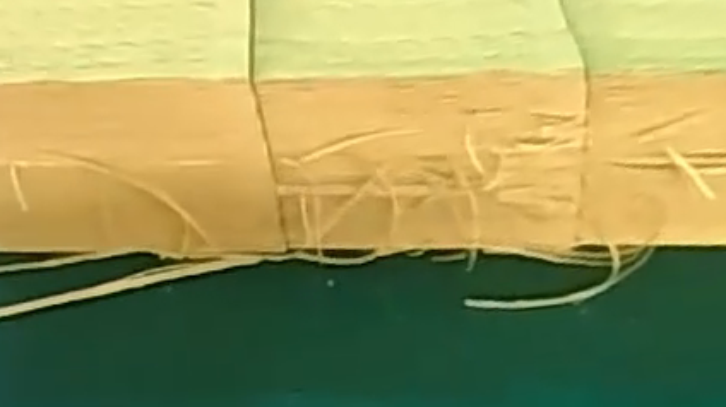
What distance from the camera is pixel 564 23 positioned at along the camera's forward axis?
1.883ft

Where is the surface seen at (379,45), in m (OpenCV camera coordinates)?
(0.008, -0.080, 0.561)

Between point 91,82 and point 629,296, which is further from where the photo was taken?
point 629,296

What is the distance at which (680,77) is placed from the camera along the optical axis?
1.811 feet

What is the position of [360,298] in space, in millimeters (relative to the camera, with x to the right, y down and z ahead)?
(-1, 50, 590)

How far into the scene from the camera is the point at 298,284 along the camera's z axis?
59.4 cm

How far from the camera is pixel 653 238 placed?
0.620 m

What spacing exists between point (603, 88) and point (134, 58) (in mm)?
229

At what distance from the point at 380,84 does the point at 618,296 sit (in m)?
0.172

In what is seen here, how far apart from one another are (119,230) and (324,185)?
11.3 cm

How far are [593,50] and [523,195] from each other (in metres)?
0.084

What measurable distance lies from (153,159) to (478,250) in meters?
0.185

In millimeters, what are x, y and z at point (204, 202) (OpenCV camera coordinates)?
(-83, 0, 582)

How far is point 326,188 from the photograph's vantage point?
582 mm

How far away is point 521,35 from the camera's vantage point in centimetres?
56.6

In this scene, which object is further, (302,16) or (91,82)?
(302,16)

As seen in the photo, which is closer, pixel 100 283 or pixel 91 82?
pixel 91 82

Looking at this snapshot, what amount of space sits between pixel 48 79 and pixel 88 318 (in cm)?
12.7

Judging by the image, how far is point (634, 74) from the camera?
0.551 meters

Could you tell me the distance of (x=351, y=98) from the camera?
54.5 cm

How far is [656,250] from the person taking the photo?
62.2 cm
